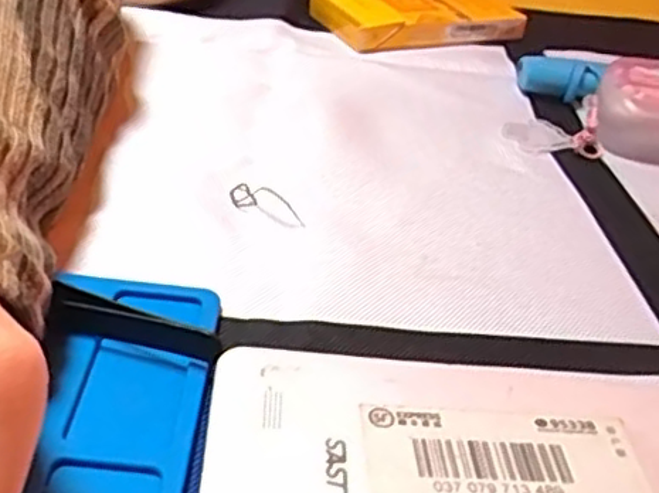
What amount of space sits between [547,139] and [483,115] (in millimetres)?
35

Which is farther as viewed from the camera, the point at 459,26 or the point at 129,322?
the point at 459,26

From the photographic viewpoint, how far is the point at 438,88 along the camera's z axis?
39.8 centimetres

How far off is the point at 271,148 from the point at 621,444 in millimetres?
178

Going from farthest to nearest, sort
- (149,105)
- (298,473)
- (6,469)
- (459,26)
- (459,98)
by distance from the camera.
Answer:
(459,26) > (459,98) > (149,105) > (298,473) > (6,469)

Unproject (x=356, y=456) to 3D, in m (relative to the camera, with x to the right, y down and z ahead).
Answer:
(0.006, 0.047, 0.179)

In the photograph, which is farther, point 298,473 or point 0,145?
point 0,145

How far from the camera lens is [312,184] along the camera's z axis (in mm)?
300

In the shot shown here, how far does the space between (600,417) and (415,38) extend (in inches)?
10.80

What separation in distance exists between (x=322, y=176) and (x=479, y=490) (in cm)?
15.6

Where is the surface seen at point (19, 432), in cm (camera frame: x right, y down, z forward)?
(-5.2, 3.1, 13.2)

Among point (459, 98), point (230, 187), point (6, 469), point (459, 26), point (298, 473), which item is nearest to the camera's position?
point (6, 469)

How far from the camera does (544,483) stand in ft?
0.588

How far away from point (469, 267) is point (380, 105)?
0.393ft

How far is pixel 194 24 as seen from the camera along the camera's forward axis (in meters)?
0.417

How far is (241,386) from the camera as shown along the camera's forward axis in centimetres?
19.4

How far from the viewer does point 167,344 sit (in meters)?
0.207

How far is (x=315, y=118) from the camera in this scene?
348 mm

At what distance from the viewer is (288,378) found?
7.73 inches

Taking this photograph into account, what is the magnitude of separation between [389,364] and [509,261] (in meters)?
0.089

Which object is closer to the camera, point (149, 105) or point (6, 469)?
point (6, 469)

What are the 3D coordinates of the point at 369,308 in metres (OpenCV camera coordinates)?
(0.011, 0.018, 0.241)

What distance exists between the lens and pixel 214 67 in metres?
0.383
